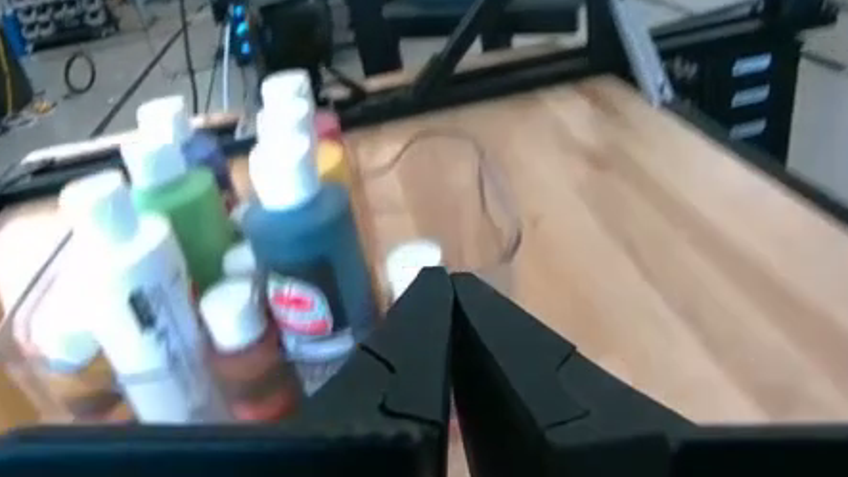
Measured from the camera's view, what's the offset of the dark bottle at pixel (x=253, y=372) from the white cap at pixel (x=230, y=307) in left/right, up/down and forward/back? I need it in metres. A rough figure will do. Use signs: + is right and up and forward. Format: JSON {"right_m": 0.01, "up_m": -0.03, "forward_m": 0.01}
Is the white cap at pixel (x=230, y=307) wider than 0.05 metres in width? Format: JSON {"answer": false}
